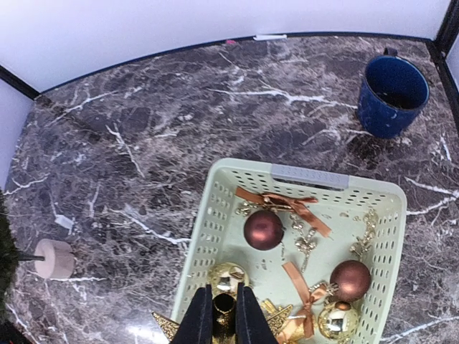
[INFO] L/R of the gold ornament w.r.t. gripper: left
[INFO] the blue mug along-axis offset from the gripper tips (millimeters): 246
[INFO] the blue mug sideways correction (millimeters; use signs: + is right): +246
